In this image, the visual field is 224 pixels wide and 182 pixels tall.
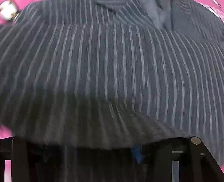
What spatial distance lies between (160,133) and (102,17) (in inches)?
5.96

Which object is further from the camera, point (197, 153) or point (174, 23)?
point (174, 23)

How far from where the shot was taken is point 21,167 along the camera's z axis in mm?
49

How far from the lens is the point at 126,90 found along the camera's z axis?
4.47 inches

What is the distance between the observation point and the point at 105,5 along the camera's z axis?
0.173 metres

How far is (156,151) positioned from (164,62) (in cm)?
8.1

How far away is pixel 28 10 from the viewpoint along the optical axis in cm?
12.4

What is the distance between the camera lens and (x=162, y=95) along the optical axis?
0.116m

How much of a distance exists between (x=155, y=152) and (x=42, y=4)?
17.8 cm

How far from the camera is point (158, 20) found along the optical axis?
7.32 inches

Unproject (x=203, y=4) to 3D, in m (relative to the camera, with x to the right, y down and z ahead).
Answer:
(0.257, -0.212, 0.278)

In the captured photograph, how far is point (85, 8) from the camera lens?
0.161m

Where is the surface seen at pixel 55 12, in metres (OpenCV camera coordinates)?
(-0.063, -0.089, 0.138)

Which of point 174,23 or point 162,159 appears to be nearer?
point 162,159

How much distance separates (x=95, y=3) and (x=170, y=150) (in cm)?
18.8

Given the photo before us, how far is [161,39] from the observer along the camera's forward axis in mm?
135
